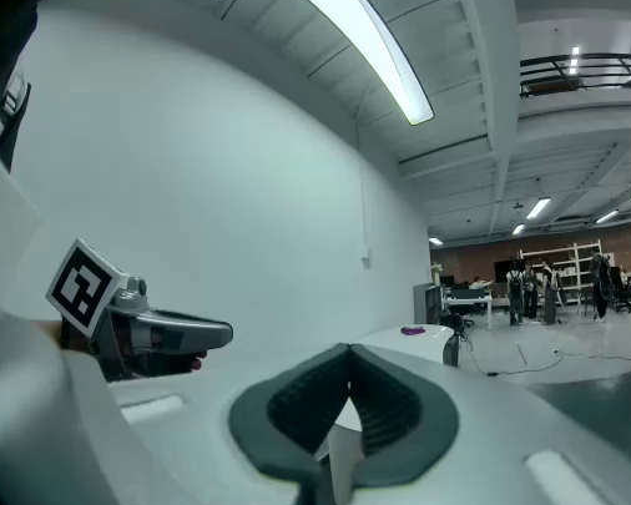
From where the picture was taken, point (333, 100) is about 129.4 centimeters away.
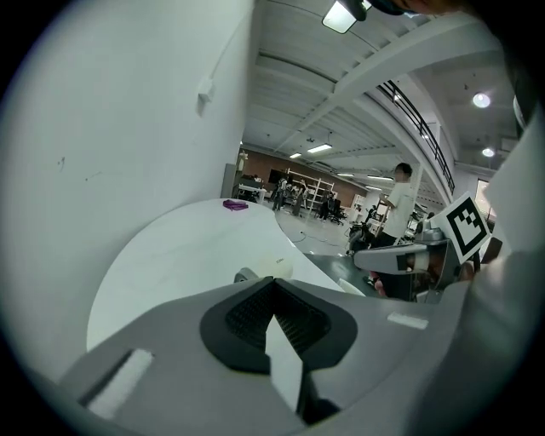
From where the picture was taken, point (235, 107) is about 109.1 centimeters away.
